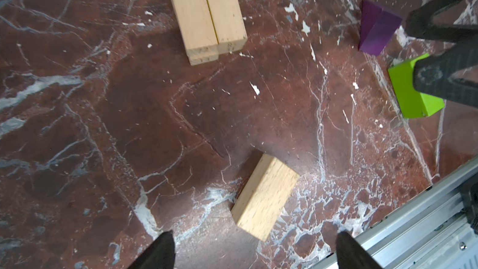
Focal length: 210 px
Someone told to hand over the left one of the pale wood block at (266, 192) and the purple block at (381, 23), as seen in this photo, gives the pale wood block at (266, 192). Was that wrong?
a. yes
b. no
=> b
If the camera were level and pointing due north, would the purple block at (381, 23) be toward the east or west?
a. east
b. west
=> a
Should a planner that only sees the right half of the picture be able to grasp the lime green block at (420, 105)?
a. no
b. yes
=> b
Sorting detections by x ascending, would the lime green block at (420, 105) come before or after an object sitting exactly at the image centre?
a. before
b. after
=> b
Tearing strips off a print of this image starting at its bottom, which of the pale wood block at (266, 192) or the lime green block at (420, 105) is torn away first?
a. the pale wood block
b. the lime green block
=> a
